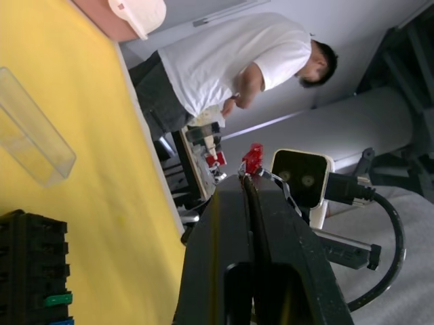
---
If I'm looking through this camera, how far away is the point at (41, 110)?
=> From the viewpoint of this photo, the point at (41, 110) is 246 millimetres away.
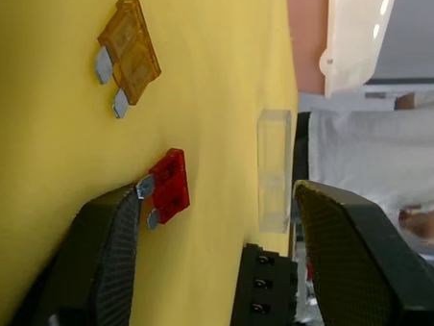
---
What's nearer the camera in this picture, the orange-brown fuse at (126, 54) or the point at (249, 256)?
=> In this photo, of the orange-brown fuse at (126, 54) and the point at (249, 256), the one closer to the camera is the orange-brown fuse at (126, 54).
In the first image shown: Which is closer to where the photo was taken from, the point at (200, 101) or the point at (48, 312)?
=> Looking at the point at (200, 101) and the point at (48, 312), the camera sits closer to the point at (48, 312).
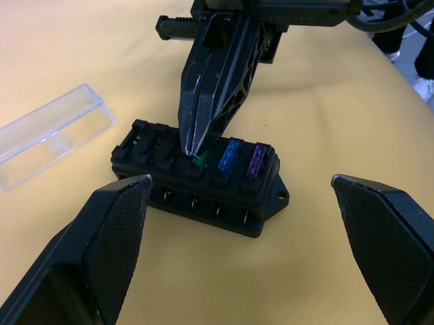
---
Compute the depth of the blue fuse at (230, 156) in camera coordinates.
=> The camera sees the blue fuse at (230, 156) at a depth of 138 millimetres.
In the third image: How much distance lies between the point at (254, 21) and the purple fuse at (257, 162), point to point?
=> Measured point to point, the point at (254, 21) and the purple fuse at (257, 162) are 69 millimetres apart.
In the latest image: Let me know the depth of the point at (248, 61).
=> Relative to the camera, the point at (248, 61) sits at a depth of 130 millimetres.
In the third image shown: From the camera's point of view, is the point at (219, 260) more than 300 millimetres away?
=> no
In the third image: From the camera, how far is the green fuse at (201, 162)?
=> The estimated depth of the green fuse at (201, 162) from the camera is 139 millimetres.
